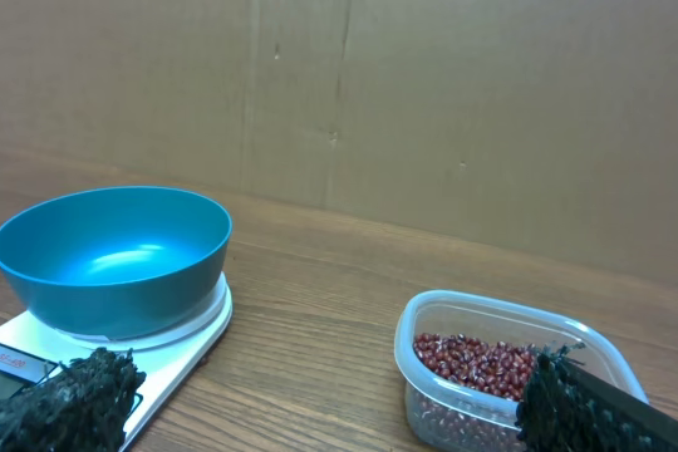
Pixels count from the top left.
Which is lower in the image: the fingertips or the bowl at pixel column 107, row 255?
the fingertips

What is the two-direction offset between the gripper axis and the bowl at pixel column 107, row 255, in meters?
left by 0.215 meters / down by 0.114 meters

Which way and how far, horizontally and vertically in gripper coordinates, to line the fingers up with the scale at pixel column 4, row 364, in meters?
left by 0.236 meters / down by 0.139 meters

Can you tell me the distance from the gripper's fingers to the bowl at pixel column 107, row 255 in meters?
0.357 meters

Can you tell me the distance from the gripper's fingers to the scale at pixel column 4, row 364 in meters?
0.310 meters

